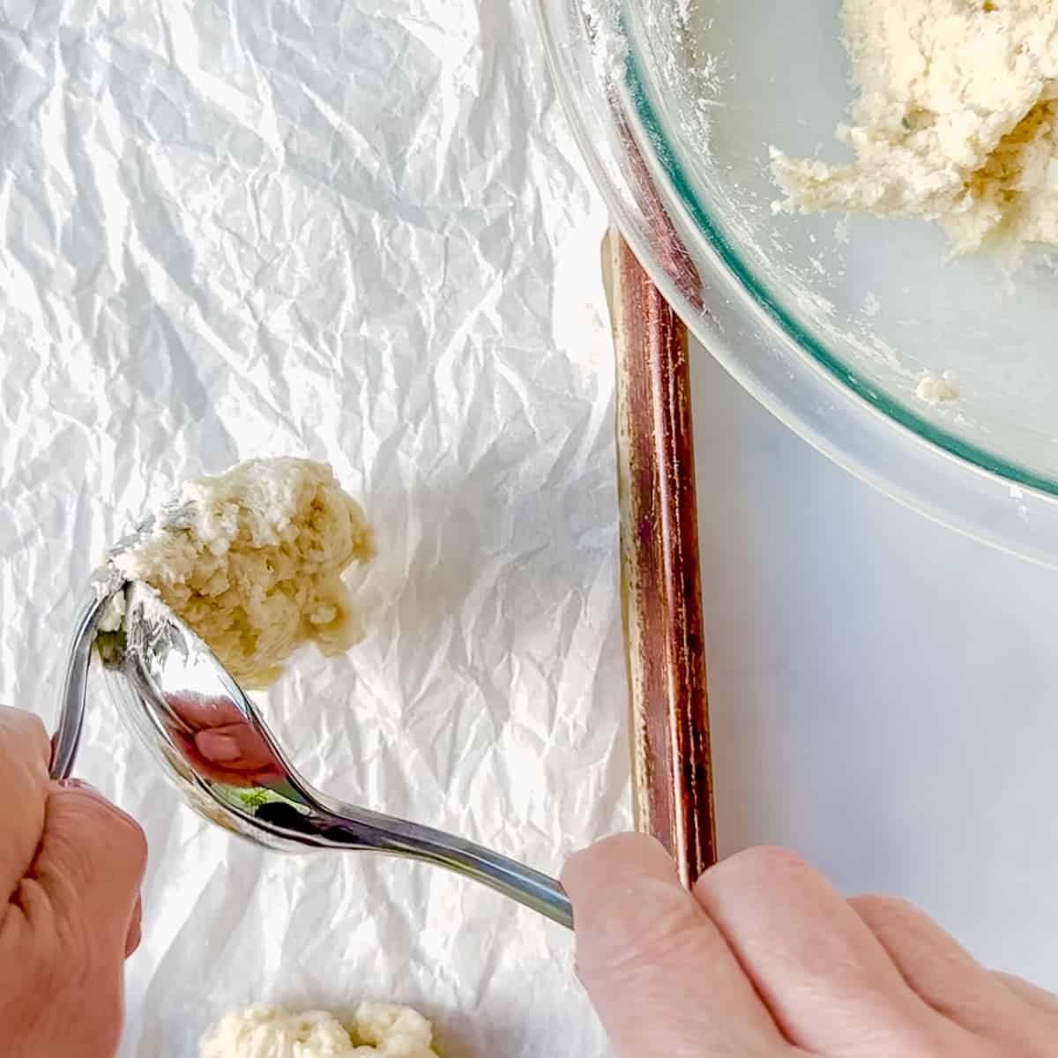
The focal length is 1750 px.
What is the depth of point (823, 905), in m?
0.27
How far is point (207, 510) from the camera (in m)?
0.33
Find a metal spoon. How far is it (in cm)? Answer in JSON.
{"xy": [248, 756], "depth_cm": 30.8}
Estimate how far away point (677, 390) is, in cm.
35.8
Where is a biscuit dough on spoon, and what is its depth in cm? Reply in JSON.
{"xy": [259, 564], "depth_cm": 33.8}
